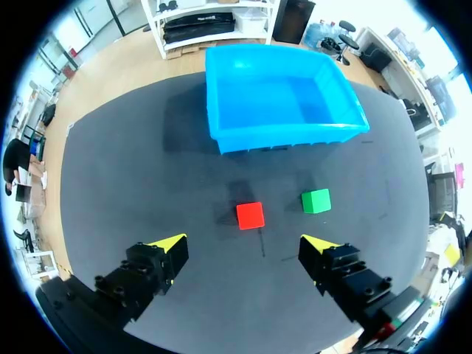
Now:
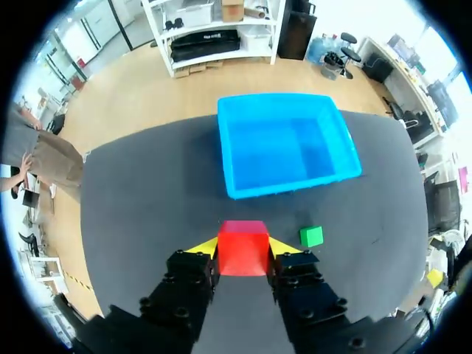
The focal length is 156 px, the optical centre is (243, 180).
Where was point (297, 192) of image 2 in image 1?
[296, 149]
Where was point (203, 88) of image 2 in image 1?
[196, 68]
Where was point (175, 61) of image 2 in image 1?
[167, 43]
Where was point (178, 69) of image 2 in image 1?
[170, 50]
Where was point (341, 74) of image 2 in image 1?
[338, 59]
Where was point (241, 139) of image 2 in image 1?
[232, 91]
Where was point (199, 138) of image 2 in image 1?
[185, 93]
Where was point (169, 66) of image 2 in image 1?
[161, 48]
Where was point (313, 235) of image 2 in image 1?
[318, 200]
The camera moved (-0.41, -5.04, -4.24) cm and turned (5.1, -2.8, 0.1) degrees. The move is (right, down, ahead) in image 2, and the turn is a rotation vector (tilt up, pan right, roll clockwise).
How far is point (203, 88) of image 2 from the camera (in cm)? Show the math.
In image 1: (196, 68)
Lens distortion: too large to triangulate
Depth by eye ~ 124.4 cm
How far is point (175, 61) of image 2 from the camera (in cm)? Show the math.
In image 1: (167, 43)
Lens distortion: too large to triangulate
Depth by eye ~ 113.5 cm
